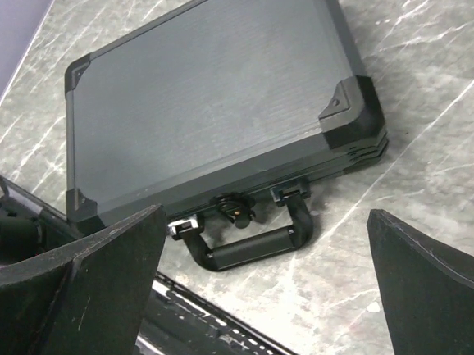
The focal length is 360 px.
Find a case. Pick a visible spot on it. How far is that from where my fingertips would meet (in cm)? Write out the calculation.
Where the fingertips would meet: at (264, 215), depth ≈ 14.9 cm
Case: at (225, 112), depth ≈ 31.9 cm
Forward = object depth - fingertip depth = 31.9 - 14.9 = 17.0 cm
Right of the fingertips ≈ -4.2 cm
Down from the fingertips ≈ -7.0 cm
Distance = √(forward² + right² + down²) = √(17.0² + (-4.2)² + (-7.0)²) = 18.9 cm
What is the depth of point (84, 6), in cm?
59.5
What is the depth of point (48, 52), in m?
0.60
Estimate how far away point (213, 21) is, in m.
0.35
